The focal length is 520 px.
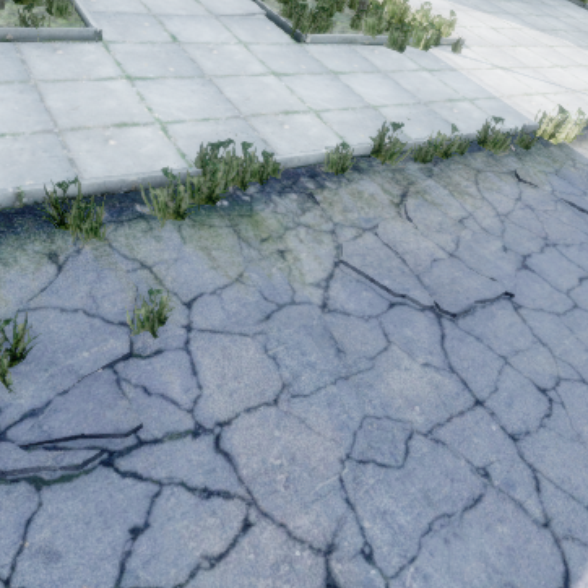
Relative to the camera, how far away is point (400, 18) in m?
9.76

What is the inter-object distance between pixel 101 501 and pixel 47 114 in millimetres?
3907

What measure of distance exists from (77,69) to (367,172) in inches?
139

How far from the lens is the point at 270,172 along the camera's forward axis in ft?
16.9

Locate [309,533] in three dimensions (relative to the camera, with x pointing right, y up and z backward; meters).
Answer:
(0.09, -1.28, -2.96)

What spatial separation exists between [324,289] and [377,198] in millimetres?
1530

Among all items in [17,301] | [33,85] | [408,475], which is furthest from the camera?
[33,85]

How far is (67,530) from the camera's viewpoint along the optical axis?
8.99ft

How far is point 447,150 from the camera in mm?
6227

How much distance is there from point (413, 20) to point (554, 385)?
733cm

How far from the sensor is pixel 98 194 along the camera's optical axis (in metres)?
4.43

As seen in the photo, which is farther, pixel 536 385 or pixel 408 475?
pixel 536 385

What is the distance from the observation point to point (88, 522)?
2.78m

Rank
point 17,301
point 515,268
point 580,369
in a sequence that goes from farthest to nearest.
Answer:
point 515,268, point 580,369, point 17,301

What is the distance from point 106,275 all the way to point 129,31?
472cm

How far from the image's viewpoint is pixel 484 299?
4483 millimetres

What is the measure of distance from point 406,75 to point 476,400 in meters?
6.02

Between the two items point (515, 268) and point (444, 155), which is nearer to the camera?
point (515, 268)

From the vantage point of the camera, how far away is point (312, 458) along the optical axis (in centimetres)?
326

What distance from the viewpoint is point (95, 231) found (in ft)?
13.2

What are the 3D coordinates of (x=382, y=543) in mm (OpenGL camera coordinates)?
(498, -1359, -3008)

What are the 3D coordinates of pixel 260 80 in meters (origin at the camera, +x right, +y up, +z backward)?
(-0.44, 2.86, -6.70)
